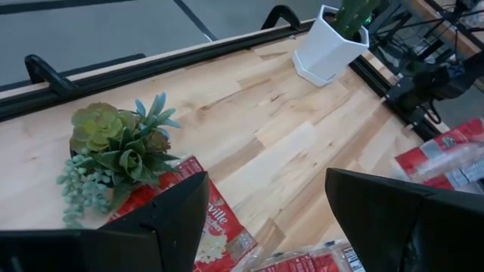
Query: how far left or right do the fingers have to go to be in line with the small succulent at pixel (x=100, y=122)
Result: Roughly 175 millimeters left for the small succulent at pixel (x=100, y=122).
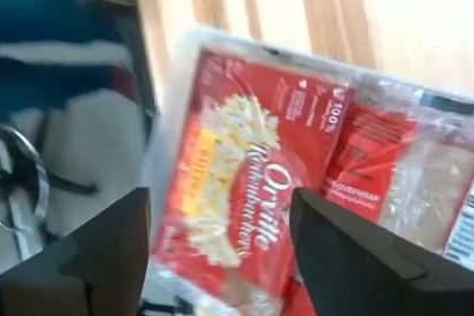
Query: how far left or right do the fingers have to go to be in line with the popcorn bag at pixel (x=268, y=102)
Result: Roughly 41 millimeters right for the popcorn bag at pixel (x=268, y=102).
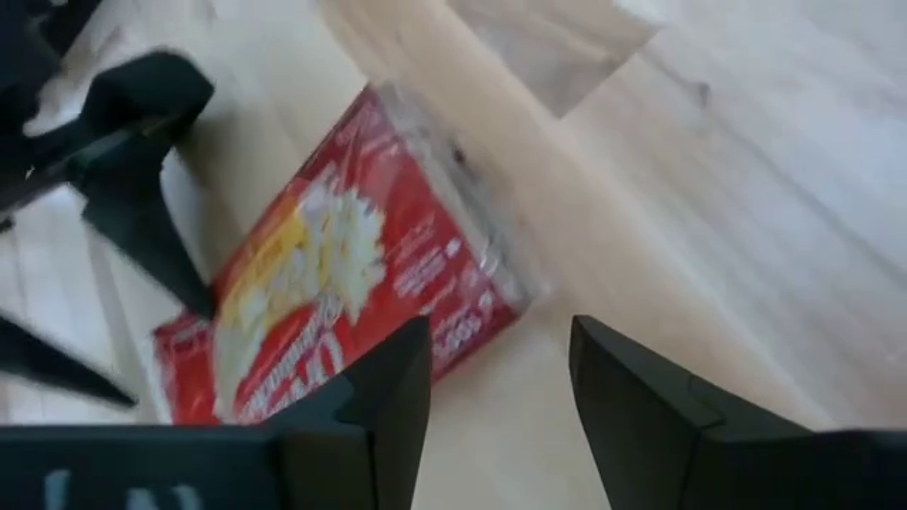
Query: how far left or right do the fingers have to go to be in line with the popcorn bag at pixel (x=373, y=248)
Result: Roughly 38 millimeters left for the popcorn bag at pixel (x=373, y=248).
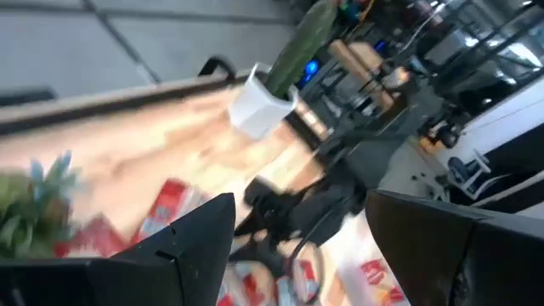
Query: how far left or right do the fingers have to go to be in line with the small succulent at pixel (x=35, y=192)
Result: Roughly 263 millimeters left for the small succulent at pixel (x=35, y=192).
